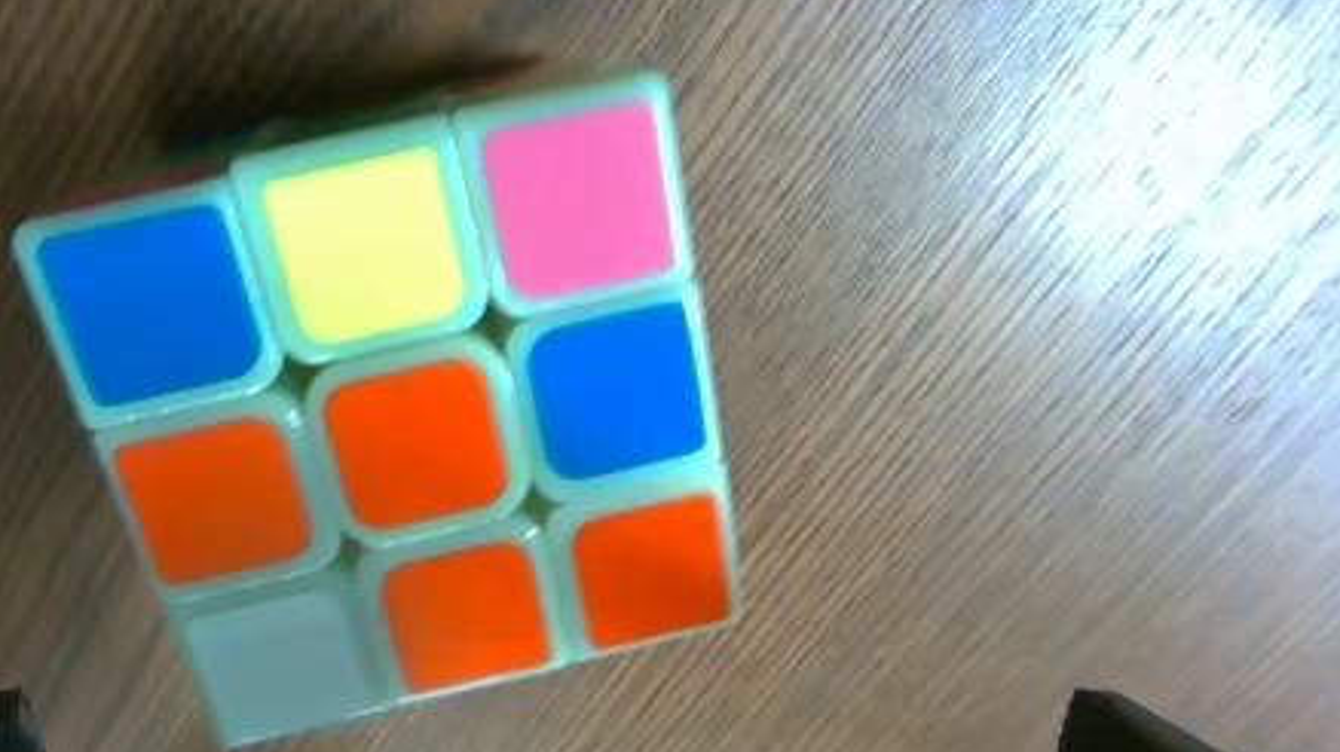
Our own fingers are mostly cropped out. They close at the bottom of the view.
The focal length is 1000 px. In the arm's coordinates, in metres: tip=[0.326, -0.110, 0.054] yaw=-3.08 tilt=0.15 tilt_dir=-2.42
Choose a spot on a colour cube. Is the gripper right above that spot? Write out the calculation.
Colour cube: pixel (374, 316)
Where the gripper would land: (516, 703)
Gap right in the image ≈ -0.013 m
Gap up in the image ≈ 0.041 m
Image right, in the arm's axes = (cos(yaw), sin(yaw)) = (cos(-3.08), sin(-3.08)) = (-0.998, -0.062)
Image up, in the arm's axes = (-sin(yaw), cos(yaw)) = (0.062, -0.998)
Move = gap right × image right + gap up × image up = -0.013 × (-0.998, -0.062) + 0.041 × (0.062, -0.998) = (0.016, -0.040) m
New position = tip + move = (0.326, -0.110) + (0.016, -0.040) = (0.342, -0.150) m
Distance to move = √(0.016² + (-0.040)²) = 0.043 m
Lined up (within 0.02 m)? 0.043 ≥ 0.02, so no
